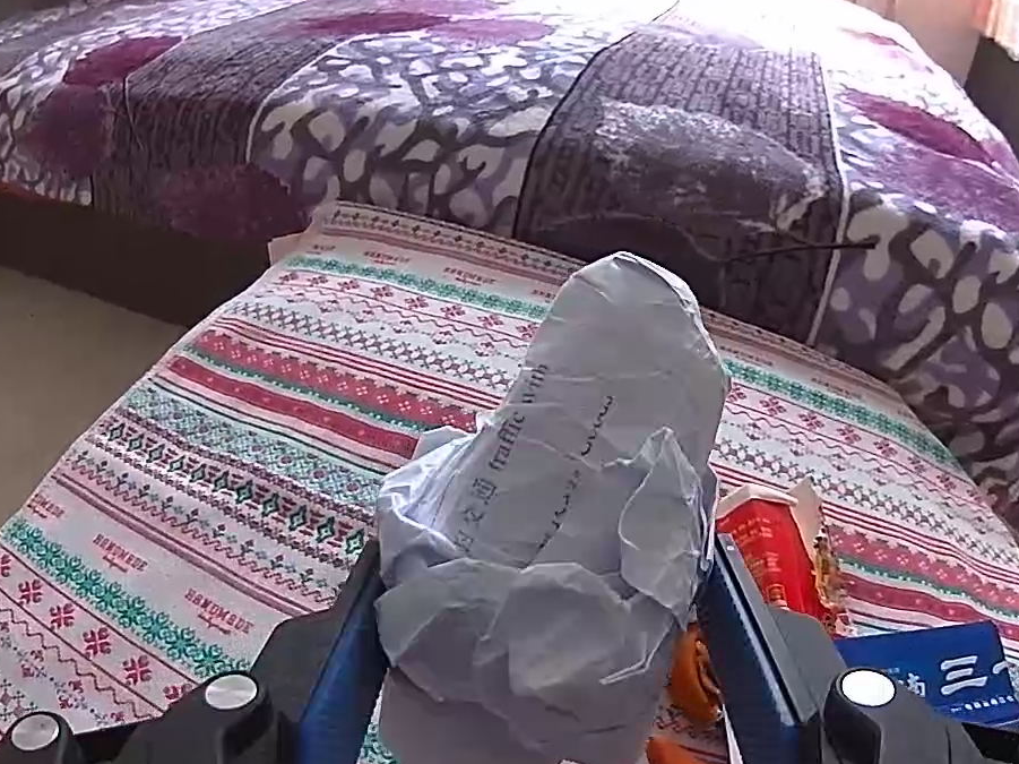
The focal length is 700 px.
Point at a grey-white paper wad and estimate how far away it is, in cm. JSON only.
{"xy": [547, 537], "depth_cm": 9.3}
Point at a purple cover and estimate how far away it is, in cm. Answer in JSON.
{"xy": [566, 103], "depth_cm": 58.5}
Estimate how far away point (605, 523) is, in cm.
9.2
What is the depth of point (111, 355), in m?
0.79
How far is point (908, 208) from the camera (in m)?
0.51
